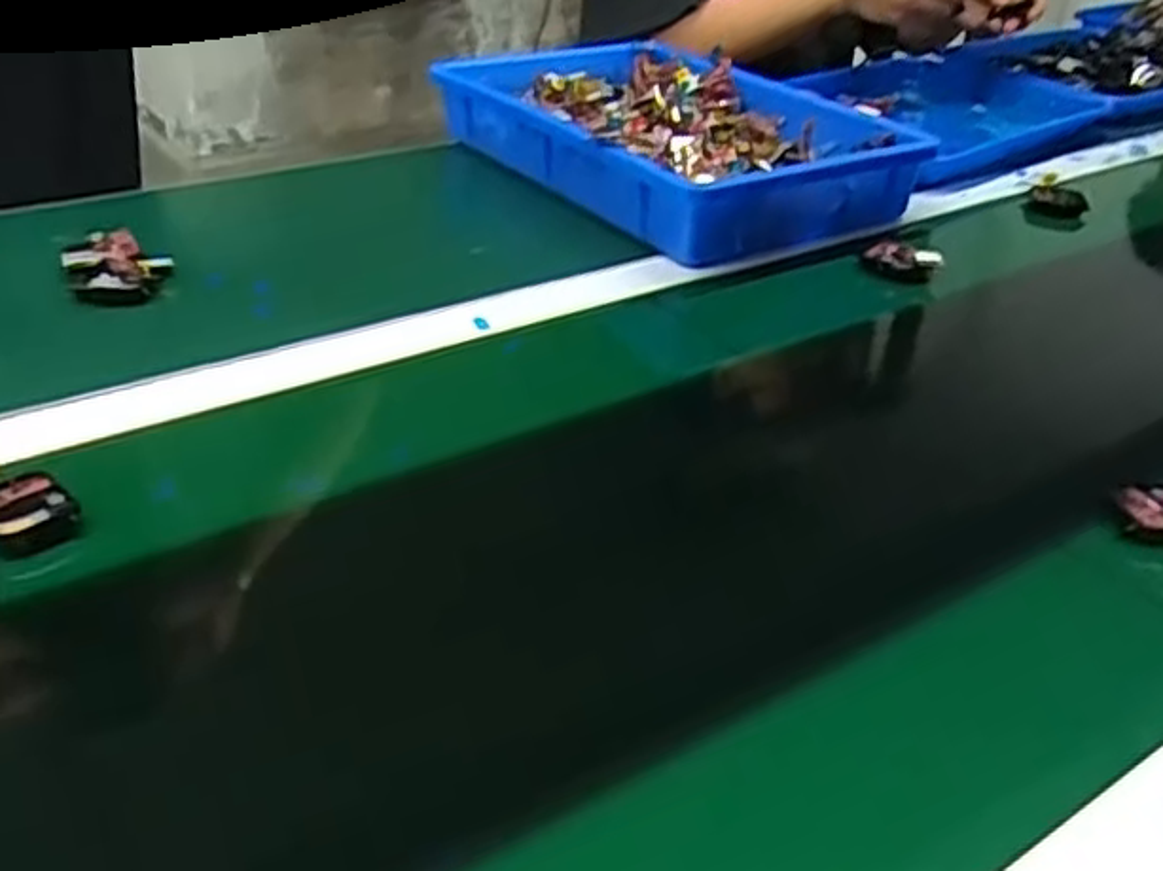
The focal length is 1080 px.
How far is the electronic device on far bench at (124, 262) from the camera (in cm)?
68.5
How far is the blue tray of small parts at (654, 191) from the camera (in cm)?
88.1
